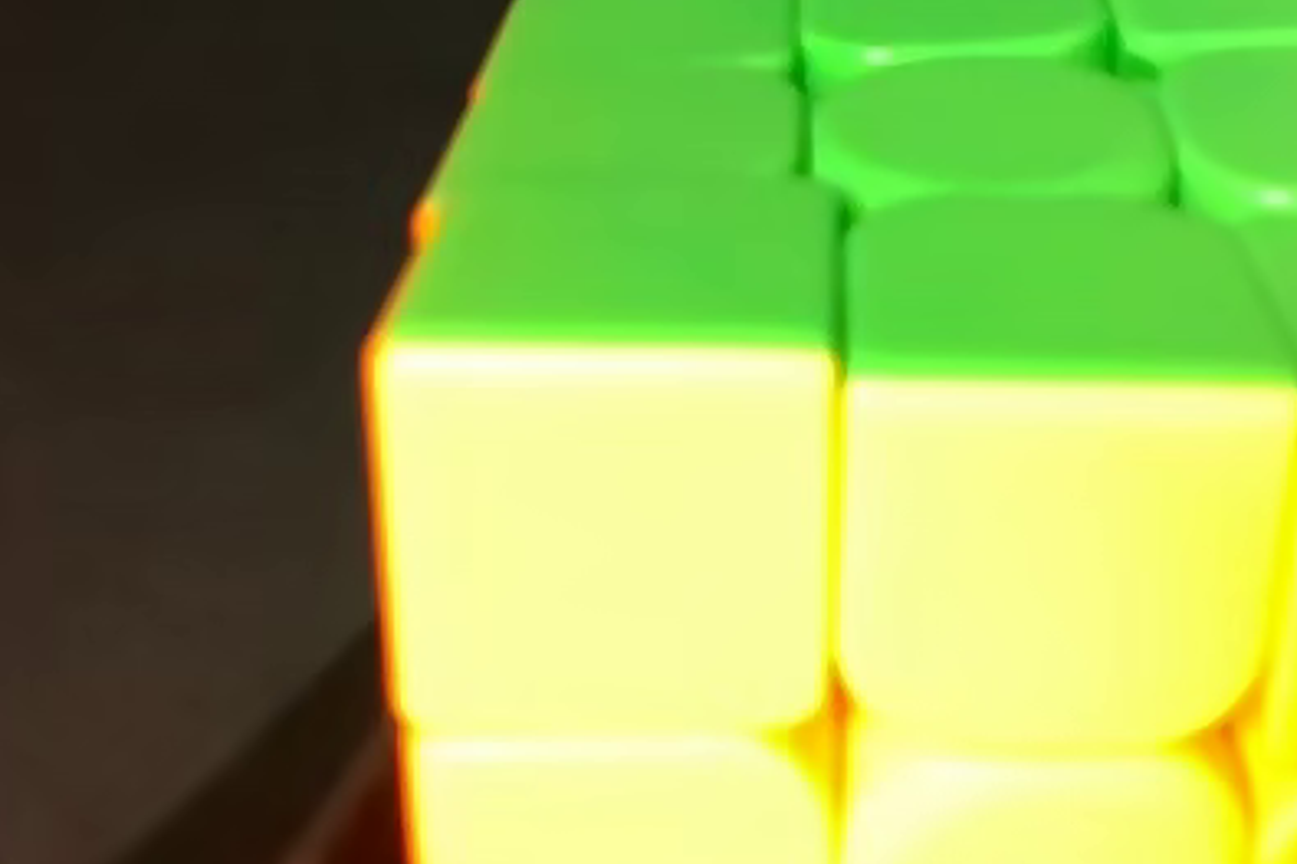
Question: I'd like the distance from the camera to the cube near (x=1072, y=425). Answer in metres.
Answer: 0.074 metres

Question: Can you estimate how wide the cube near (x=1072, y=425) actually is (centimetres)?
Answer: 1.7 centimetres

